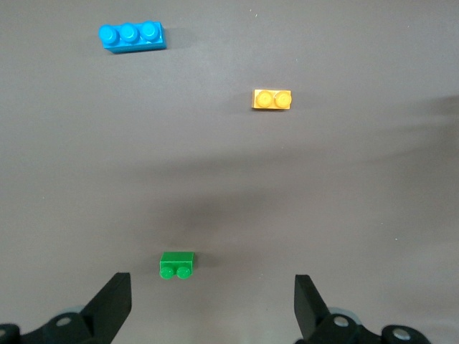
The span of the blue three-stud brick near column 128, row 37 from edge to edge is 0.05 m.
